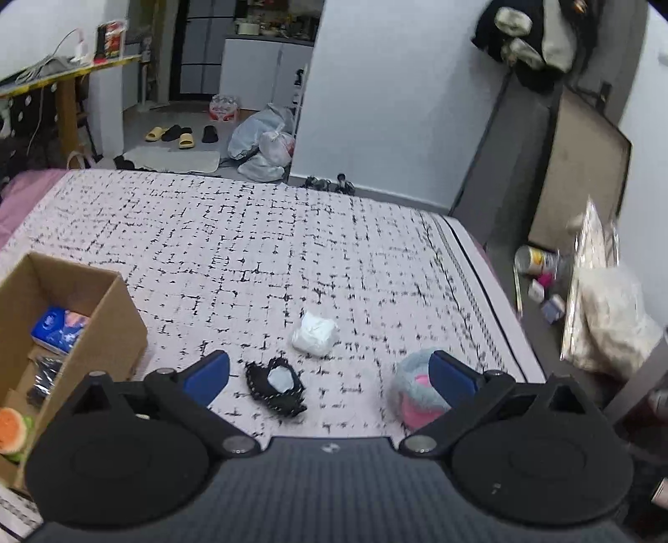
Tell me if the spot at pixel [162, 107] is beyond 510 cm from the camera. (yes/no) no
Range to the spot at pixel [522, 111]? about 100.8 cm
How much distance separates the camera from the spot at pixel [256, 209]? about 52.5 cm
Depth to the spot at pixel [468, 236], please. about 58.9 cm
how far the spot at pixel [74, 359] from the spot at pixel [98, 315] about 4.0 cm
If you stretched a string from the spot at pixel [468, 236] straight to the spot at pixel [162, 107], how long would it be? about 314.8 cm
Distance from the spot at pixel [256, 209] to the spot at pixel [515, 364]? about 48.1 cm
